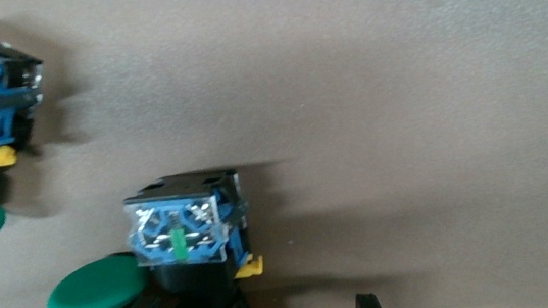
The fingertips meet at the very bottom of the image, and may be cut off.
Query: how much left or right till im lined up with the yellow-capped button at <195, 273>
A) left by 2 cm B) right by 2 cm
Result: A
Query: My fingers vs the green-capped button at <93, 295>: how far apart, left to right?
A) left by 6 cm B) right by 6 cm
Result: A
